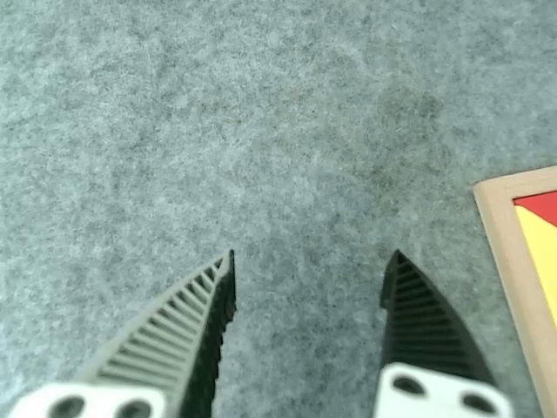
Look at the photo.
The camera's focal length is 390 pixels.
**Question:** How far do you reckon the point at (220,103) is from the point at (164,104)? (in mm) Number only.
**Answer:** 24

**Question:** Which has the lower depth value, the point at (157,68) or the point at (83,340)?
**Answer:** point at (83,340)

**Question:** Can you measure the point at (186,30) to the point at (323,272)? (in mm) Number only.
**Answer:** 121

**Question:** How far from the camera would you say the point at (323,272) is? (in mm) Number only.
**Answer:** 152

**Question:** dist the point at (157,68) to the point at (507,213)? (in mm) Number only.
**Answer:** 156

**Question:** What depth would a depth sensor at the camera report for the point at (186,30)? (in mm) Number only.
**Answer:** 176

